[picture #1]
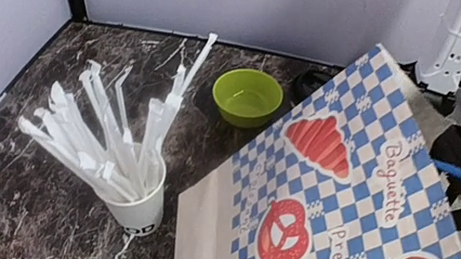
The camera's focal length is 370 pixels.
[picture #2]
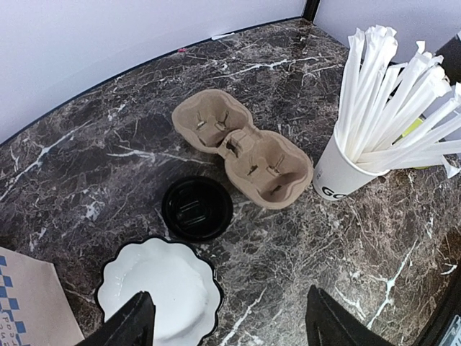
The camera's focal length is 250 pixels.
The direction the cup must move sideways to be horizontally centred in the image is left.
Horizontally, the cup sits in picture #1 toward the left.
